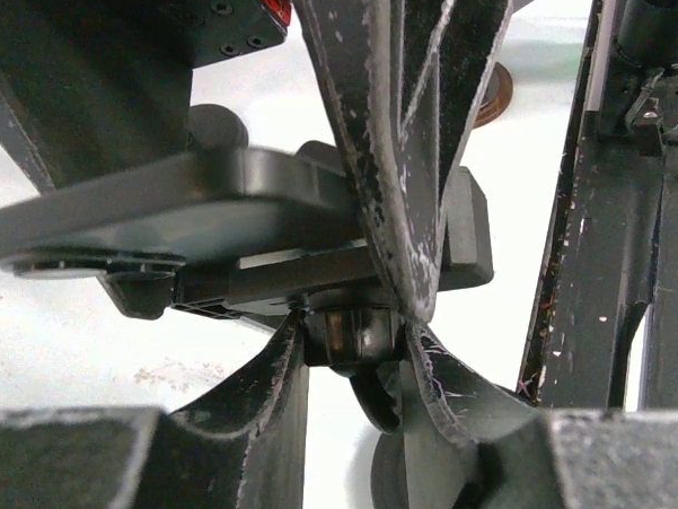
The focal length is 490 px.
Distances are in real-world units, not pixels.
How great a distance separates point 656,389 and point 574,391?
0.045 m

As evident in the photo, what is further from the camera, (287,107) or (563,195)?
(287,107)

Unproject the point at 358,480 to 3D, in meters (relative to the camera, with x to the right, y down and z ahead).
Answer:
(0.012, 0.139, 0.295)

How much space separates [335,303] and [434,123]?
0.156 feet

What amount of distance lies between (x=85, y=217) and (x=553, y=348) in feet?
0.969

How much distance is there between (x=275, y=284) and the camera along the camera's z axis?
117 mm

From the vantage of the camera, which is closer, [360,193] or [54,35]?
[360,193]

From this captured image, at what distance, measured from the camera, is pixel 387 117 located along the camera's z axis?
0.077 m

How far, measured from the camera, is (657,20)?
34.1 cm

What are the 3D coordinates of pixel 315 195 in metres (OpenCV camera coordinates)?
(-0.003, -0.009, 0.075)

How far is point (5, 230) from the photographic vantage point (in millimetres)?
84

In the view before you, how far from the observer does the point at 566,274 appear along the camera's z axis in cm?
32.5

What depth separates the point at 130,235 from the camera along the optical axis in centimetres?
8.2

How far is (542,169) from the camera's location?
0.377m

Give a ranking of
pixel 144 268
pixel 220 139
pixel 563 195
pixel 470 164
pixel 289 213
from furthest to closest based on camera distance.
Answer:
pixel 220 139
pixel 470 164
pixel 563 195
pixel 144 268
pixel 289 213

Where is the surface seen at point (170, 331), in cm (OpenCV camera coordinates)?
(-13.3, 6.1, 39.3)

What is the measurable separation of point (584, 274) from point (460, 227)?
0.760ft

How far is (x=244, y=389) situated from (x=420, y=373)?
3.4 centimetres

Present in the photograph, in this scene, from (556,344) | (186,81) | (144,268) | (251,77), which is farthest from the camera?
(251,77)

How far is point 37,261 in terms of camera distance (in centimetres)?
9.1

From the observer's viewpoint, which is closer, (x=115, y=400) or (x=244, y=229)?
(x=244, y=229)

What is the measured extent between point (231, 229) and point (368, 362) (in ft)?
0.164

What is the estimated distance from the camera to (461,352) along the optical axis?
1.051 ft
